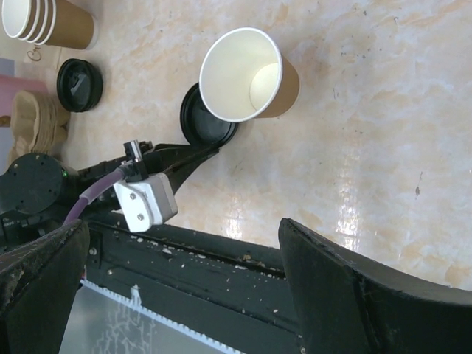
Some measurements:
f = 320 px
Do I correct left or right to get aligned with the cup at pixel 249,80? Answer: right
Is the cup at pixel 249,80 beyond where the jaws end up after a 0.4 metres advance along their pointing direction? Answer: Nope.
